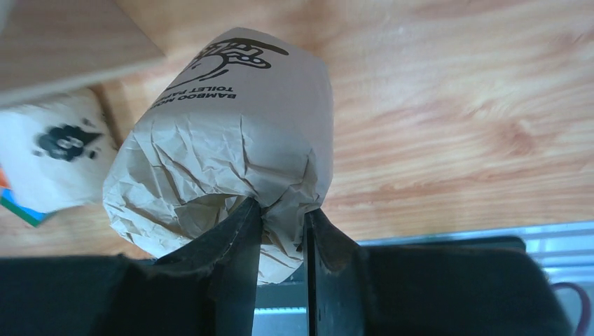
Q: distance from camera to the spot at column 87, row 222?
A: 47.6 cm
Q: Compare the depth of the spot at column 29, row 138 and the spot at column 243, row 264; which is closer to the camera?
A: The spot at column 243, row 264
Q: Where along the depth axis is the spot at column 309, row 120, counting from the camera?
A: 13.2 cm
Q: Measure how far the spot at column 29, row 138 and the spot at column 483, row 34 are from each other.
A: 44.6 cm
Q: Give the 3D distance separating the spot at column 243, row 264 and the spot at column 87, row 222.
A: 49.6 cm
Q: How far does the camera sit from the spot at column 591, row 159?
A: 30.7 cm
